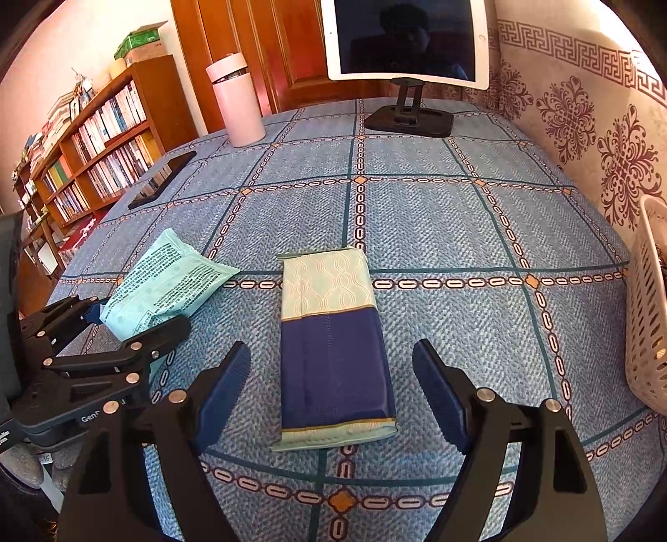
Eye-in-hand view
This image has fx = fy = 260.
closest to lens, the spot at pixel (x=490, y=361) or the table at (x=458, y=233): spot at pixel (x=490, y=361)
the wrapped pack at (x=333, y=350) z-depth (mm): 122
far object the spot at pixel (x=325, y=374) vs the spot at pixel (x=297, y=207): spot at pixel (x=297, y=207)
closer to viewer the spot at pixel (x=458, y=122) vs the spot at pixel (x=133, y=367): spot at pixel (x=133, y=367)
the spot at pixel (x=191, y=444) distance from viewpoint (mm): 52
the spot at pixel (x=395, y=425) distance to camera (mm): 99
